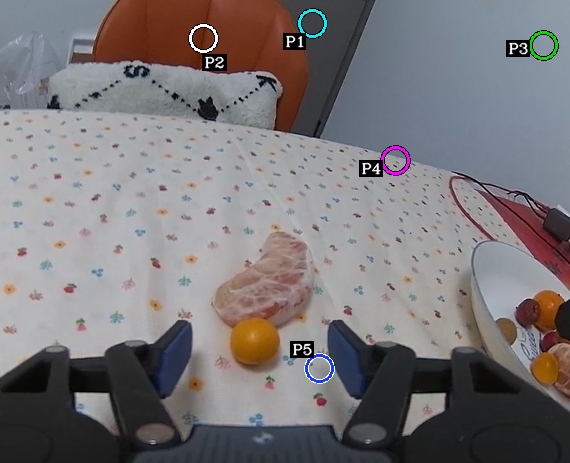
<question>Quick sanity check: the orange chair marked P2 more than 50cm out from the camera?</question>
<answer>yes</answer>
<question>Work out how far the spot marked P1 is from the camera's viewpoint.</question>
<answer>159.9cm, roughly.</answer>
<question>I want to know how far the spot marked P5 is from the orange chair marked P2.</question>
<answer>They're about 76.7cm apart.</answer>
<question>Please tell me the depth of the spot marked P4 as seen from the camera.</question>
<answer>I'd say 51.6cm.</answer>
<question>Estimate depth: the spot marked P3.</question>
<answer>I'd estimate 78.5cm.</answer>
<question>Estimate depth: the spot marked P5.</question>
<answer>I'd say 19.4cm.</answer>
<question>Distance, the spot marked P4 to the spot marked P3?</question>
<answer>Close to 83.4cm.</answer>
